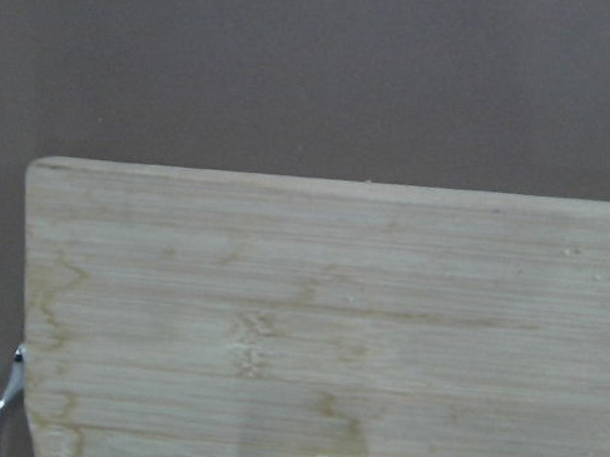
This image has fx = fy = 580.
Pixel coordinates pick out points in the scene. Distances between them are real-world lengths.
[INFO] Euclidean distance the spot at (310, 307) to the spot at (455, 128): 74 millimeters
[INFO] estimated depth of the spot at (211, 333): 179 millimeters
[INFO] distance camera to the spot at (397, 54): 183 millimeters
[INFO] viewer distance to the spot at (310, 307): 178 millimeters
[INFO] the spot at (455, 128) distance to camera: 187 millimeters
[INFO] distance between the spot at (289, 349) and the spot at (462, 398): 55 millimeters
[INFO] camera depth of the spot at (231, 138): 189 millimeters
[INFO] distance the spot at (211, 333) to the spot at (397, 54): 106 millimeters
